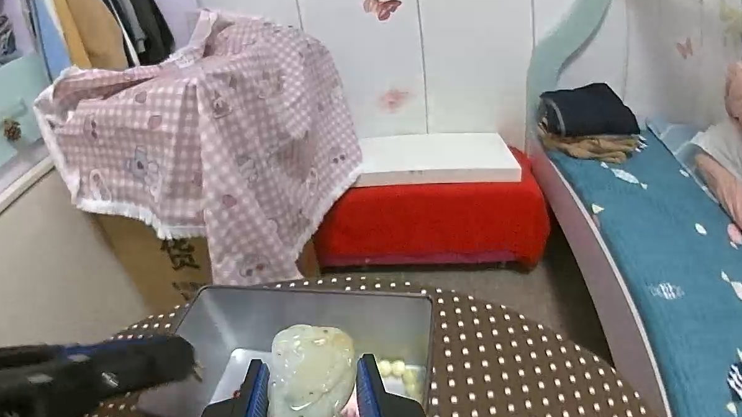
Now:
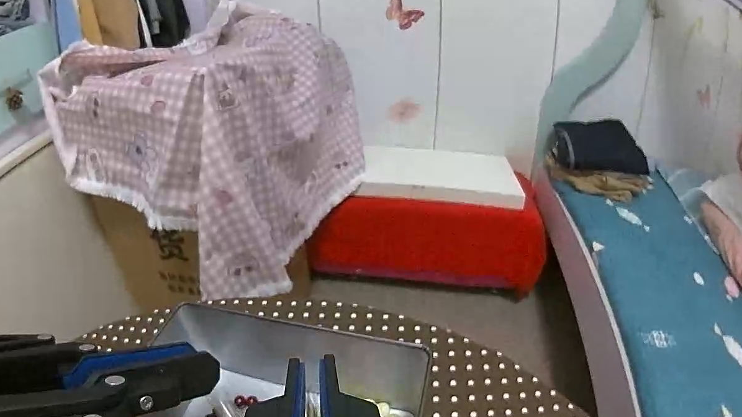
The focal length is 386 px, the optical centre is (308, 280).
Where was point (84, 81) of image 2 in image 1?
[78, 105]
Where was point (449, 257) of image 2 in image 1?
[455, 236]
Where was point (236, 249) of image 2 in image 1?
[246, 250]
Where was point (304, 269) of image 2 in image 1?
[314, 264]
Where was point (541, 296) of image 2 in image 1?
[550, 268]
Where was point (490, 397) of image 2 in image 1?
[499, 346]
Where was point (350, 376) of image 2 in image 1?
[367, 341]
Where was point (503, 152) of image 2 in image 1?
[495, 128]
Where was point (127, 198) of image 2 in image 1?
[134, 213]
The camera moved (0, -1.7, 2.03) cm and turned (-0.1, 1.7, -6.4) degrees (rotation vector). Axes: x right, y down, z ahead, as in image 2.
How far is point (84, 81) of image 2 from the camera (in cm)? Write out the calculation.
In image 1: (78, 105)
Lens distortion: too large to triangulate
Depth by eye ≈ 70.1 cm
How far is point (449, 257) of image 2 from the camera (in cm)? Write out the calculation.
In image 1: (455, 236)
Lens distortion: too large to triangulate
Depth by eye ≈ 115.3 cm
